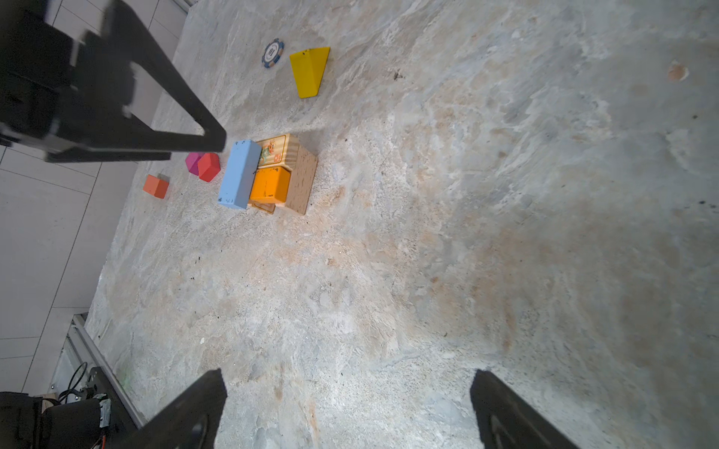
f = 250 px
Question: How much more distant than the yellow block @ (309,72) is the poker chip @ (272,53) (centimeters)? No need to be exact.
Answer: ~7 centimeters.

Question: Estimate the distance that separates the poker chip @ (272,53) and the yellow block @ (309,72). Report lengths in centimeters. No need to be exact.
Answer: ~12 centimeters.

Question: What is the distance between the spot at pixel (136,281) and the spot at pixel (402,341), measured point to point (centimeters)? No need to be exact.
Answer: ~48 centimeters.

